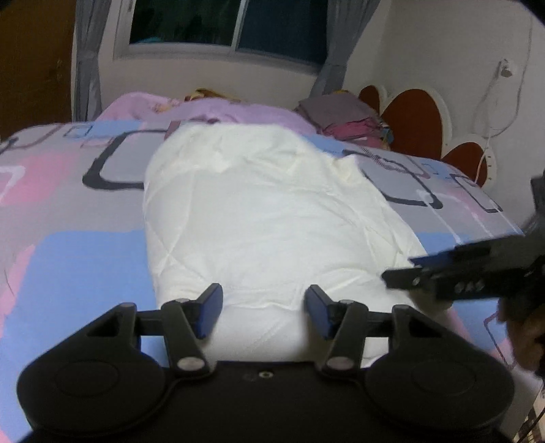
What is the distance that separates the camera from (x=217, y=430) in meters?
0.044

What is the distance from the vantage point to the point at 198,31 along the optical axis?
141.6 centimetres

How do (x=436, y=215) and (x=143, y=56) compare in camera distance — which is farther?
(x=143, y=56)

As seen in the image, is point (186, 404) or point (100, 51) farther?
point (100, 51)

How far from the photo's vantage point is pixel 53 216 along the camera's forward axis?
0.255m

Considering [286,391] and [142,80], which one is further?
[142,80]

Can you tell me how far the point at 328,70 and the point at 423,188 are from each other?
1.647m

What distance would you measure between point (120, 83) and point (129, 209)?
1795mm

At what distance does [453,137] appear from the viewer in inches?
47.12

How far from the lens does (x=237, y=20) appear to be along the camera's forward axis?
4.668 feet

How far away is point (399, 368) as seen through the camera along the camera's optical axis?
0.056 m

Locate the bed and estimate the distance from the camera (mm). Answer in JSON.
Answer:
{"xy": [65, 259], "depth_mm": 219}

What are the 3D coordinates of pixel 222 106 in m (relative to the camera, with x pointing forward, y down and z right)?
(0.808, -0.431, -0.159)

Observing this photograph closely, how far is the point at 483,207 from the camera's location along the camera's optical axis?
27.63 inches

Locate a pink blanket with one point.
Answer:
[238,112]

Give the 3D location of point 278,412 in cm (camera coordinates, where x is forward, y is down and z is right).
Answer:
(4.9, 4.3, 0.2)

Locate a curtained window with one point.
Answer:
(224, 24)

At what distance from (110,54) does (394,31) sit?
2273mm

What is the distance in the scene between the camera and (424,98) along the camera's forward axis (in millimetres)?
1325

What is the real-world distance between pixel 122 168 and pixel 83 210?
123 millimetres
